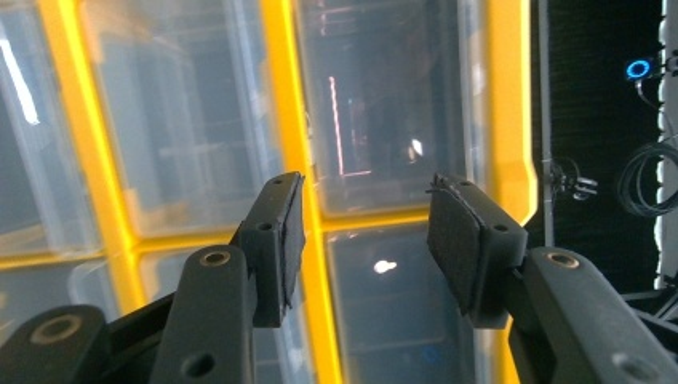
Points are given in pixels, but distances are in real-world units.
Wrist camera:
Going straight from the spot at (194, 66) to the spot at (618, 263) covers 266.5 cm.
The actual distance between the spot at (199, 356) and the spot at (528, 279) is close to 6.0 cm.
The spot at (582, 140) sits 198.5 cm from the camera.
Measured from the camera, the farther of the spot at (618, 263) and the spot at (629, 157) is the spot at (618, 263).
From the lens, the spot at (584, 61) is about 195.4 cm away.
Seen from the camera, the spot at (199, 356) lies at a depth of 4.8 cm.
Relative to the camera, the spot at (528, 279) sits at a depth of 6.7 cm.
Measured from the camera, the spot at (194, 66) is 16.2 cm away.
